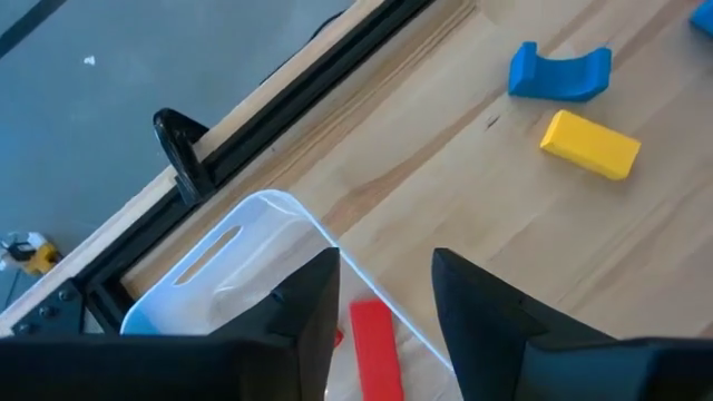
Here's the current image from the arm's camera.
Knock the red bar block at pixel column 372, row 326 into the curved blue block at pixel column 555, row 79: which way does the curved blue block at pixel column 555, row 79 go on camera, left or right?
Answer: Right.
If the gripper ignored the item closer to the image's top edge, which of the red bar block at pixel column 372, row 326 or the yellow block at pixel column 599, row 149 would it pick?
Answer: The red bar block.
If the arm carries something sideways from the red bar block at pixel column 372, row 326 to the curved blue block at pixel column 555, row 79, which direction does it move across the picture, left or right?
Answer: Right.
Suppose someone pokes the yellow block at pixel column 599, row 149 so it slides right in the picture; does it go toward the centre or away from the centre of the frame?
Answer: Away from the centre.
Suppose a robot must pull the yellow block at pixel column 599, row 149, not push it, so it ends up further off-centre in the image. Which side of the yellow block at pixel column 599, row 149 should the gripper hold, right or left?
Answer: Right.
